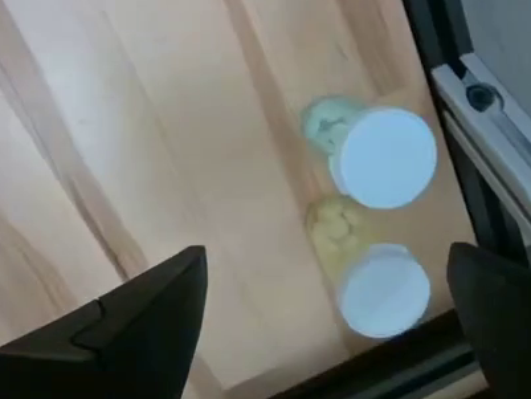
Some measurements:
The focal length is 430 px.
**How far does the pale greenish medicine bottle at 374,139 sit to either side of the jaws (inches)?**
right by 0.4 inches

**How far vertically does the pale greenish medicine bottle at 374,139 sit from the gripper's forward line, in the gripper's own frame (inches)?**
up by 1.2 inches

